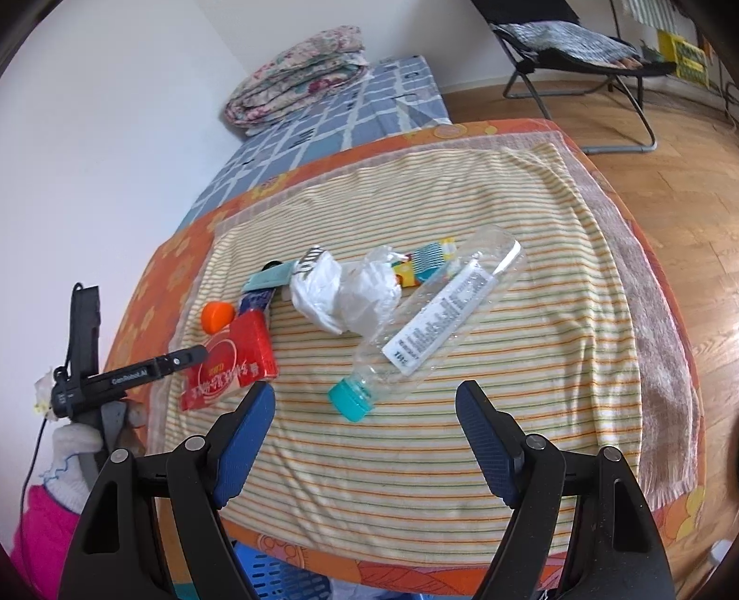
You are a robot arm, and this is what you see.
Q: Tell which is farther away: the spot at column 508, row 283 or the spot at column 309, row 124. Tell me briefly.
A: I'd go with the spot at column 309, row 124.
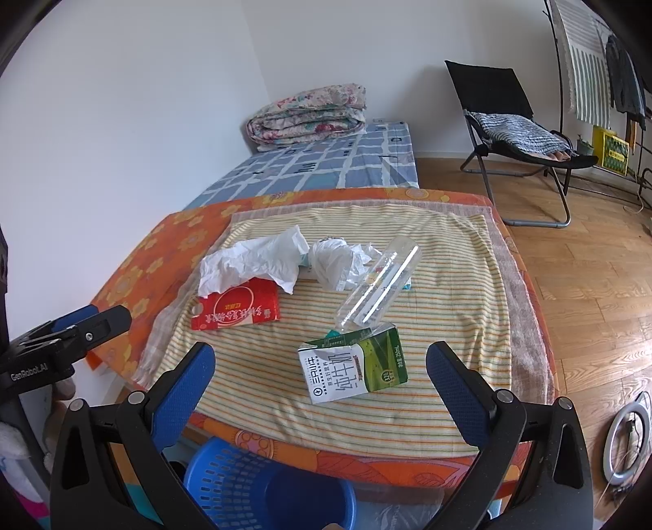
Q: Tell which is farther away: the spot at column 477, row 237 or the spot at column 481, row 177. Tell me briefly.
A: I'd go with the spot at column 481, row 177.
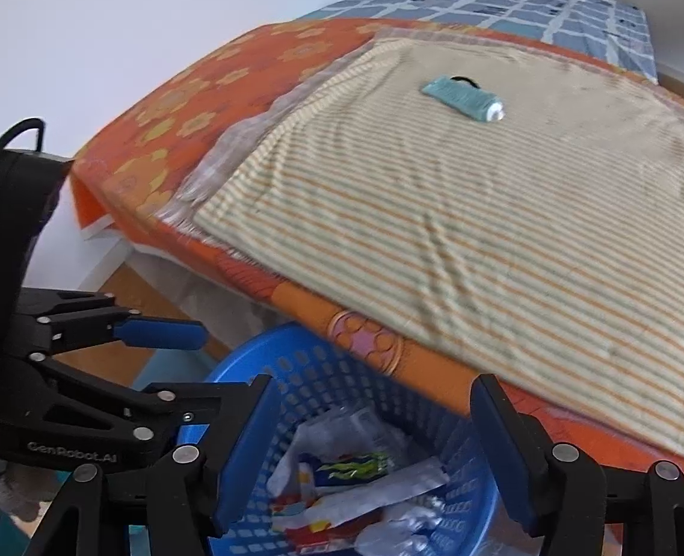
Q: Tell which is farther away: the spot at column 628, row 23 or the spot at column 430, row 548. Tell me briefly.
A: I'd go with the spot at column 628, row 23.
